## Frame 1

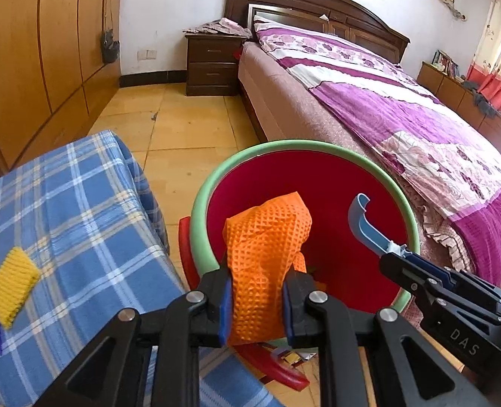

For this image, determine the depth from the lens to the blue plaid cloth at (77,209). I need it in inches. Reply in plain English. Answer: From the viewpoint of this photo, the blue plaid cloth at (77,209) is 8.1 inches away.
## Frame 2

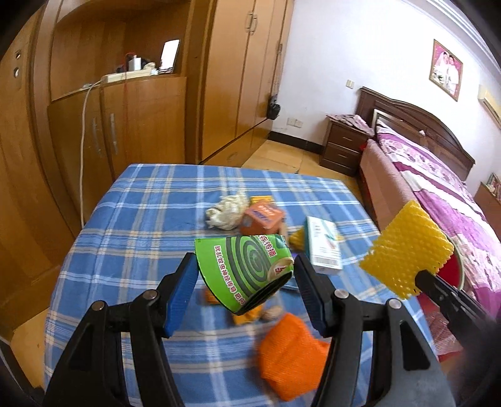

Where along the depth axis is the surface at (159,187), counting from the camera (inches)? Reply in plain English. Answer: The image puts the surface at (159,187) at a depth of 13.9 inches.
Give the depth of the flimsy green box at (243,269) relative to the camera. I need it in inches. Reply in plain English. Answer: The distance from the camera to the flimsy green box at (243,269) is 4.3 inches.
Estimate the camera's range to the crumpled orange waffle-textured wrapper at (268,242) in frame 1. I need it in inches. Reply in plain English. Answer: The distance from the camera to the crumpled orange waffle-textured wrapper at (268,242) in frame 1 is 4.1 inches.
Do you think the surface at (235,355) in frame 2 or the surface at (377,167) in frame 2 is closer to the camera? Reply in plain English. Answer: Of the surface at (235,355) in frame 2 and the surface at (377,167) in frame 2, the lower depth value goes to the surface at (235,355) in frame 2.
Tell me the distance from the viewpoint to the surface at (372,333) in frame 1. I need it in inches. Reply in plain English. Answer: The camera sees the surface at (372,333) in frame 1 at a depth of 2.4 inches.
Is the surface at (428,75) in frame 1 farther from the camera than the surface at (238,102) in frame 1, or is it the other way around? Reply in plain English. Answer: Seen from the camera, of the surface at (428,75) in frame 1 and the surface at (238,102) in frame 1 the further one is the surface at (428,75) in frame 1.
